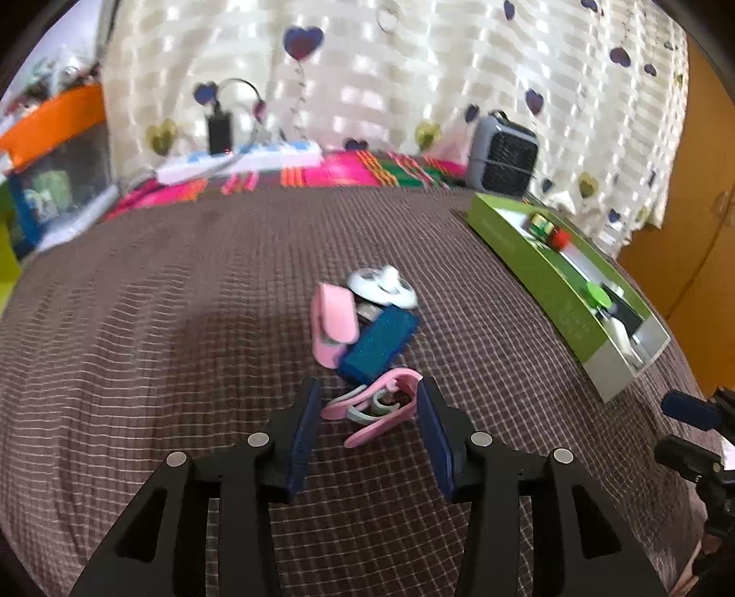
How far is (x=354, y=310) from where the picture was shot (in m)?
0.151

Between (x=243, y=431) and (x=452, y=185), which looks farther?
(x=452, y=185)

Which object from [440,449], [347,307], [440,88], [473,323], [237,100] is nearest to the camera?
[440,449]

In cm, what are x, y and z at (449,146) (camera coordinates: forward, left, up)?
(47.2, -16.4, 32.6)

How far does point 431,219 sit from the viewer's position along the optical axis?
288mm

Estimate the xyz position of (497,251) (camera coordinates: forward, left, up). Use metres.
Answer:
(0.251, -0.127, 0.059)

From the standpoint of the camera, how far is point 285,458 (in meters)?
0.070

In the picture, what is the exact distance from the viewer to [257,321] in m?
0.160

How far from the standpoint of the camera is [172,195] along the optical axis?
10.82 inches

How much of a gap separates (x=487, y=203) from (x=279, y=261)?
0.759ft

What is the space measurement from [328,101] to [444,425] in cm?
48.8

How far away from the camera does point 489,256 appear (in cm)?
25.4

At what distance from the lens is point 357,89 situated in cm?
36.1

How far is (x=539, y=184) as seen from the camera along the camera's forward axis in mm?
554

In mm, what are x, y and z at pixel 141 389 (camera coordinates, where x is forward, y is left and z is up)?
(114, 122, -42)

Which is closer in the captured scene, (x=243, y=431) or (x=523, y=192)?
(x=243, y=431)

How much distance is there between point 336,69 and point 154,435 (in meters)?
0.499

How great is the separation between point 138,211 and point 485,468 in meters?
0.389

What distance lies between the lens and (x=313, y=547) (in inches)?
3.28

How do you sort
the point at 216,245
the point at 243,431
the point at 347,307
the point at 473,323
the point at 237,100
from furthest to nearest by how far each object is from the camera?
the point at 237,100, the point at 216,245, the point at 473,323, the point at 347,307, the point at 243,431

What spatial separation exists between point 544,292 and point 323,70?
43.9cm

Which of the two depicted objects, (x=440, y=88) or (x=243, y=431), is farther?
(x=440, y=88)

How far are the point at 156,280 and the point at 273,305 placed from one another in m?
0.101
